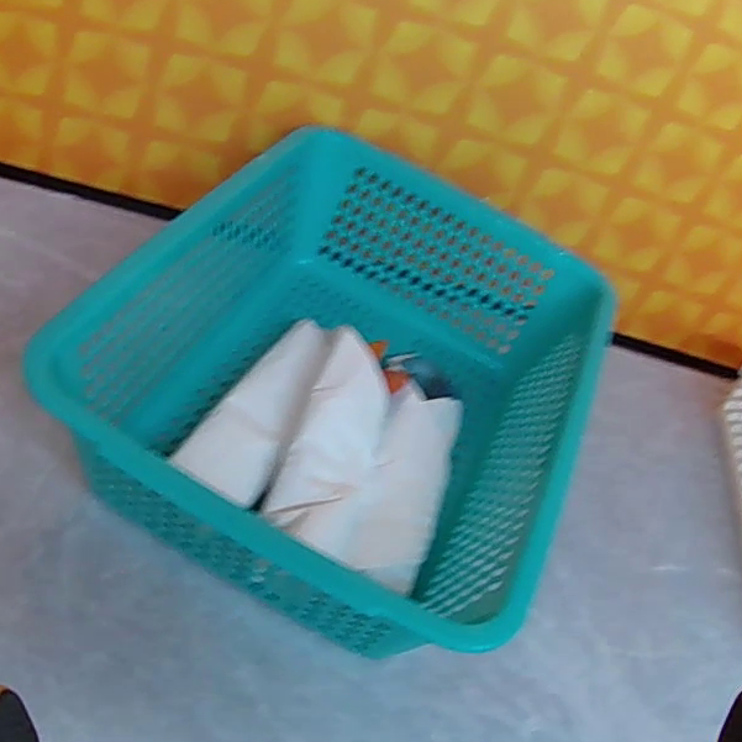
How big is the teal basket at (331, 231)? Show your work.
Physical span ≈ 26.2 cm
Edges: (121, 264), (560, 505)
Span in the image = √((560 - 121)² + (505 - 264)²) = 501 px
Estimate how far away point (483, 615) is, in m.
0.349
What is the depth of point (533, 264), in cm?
60.3
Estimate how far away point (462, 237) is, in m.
0.614
